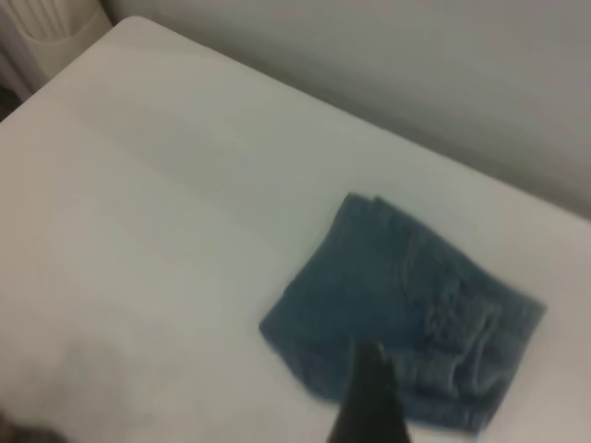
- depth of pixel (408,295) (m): 0.651
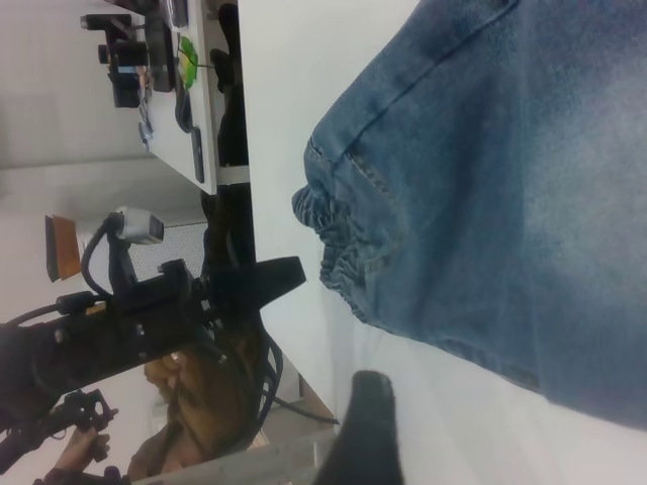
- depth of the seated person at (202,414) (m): 1.604
